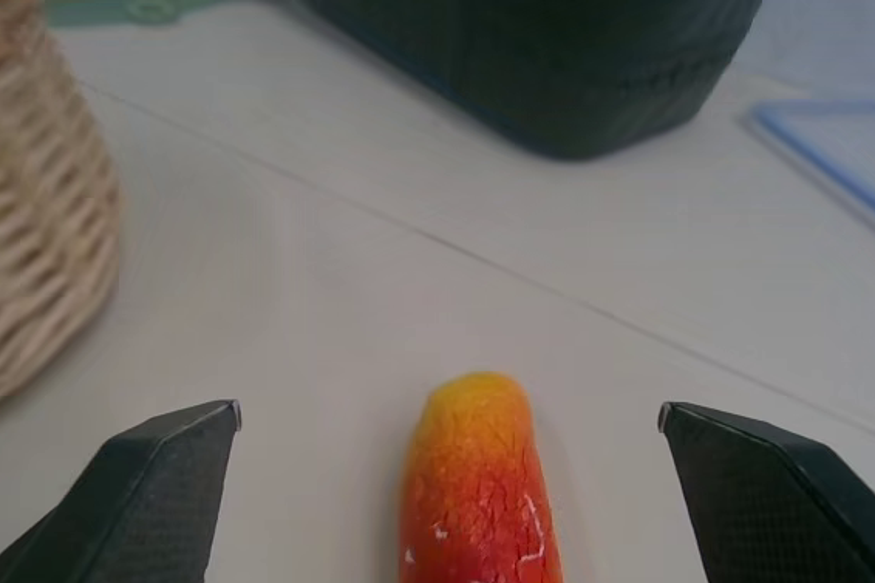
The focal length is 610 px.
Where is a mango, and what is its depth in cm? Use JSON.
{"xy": [478, 557], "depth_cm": 16.4}
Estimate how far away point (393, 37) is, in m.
0.414
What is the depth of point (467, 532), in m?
0.169
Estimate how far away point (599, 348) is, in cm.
27.6
